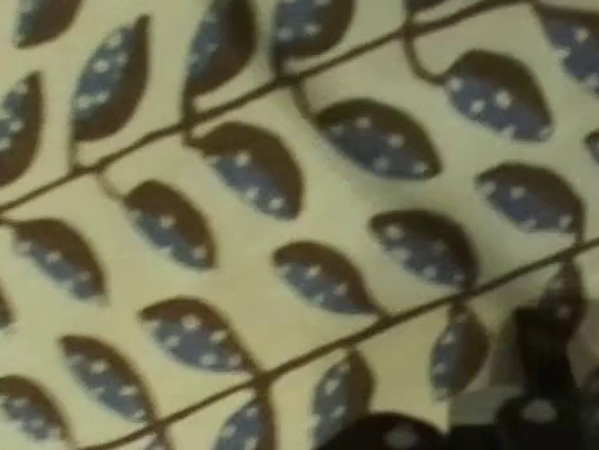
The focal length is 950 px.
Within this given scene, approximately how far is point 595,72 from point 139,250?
0.081 metres

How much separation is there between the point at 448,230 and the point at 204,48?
49mm

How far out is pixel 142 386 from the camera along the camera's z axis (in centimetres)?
17.2

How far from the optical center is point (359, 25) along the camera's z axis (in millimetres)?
153

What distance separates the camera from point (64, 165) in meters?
0.169

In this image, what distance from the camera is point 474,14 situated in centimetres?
15.0

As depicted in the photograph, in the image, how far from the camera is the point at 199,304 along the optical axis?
0.543 feet

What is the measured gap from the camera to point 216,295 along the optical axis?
0.539 feet

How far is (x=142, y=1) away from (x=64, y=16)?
14 mm

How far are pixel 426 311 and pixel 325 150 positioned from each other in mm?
31

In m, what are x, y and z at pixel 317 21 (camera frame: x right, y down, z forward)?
(0.003, -0.032, 0.154)

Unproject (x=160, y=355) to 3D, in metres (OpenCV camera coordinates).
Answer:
(-0.024, 0.023, 0.170)

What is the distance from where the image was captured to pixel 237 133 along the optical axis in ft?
0.521

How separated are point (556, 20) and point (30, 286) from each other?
0.333ft

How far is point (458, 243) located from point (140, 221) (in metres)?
0.054

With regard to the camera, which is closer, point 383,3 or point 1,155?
point 383,3

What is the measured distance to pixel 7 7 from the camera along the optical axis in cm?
16.9

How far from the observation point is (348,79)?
0.505ft

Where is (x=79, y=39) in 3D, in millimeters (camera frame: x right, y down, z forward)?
(-36, -30, 165)
